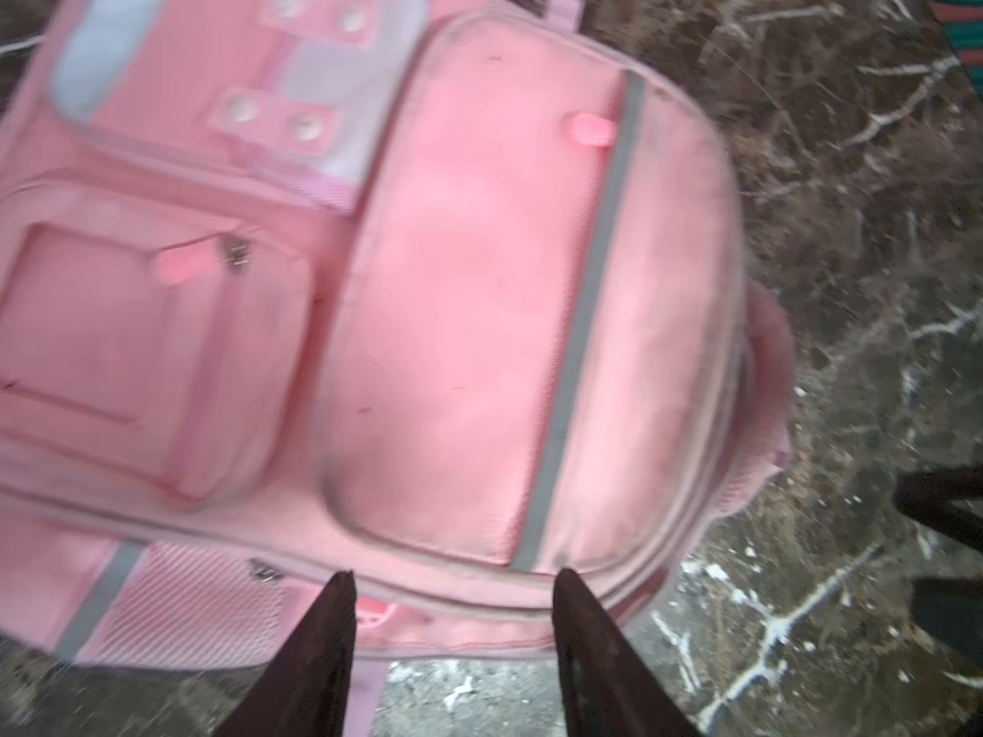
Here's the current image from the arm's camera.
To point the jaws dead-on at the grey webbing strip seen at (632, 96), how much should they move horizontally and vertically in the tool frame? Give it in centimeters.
8.6 cm right, 10.2 cm up
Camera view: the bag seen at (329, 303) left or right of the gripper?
left
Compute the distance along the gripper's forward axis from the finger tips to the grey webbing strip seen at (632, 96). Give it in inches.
6.2 in
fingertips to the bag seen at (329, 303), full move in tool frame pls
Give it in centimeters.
4.9 cm left, 2.8 cm up, 10.5 cm forward
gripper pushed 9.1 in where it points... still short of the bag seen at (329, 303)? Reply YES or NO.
NO
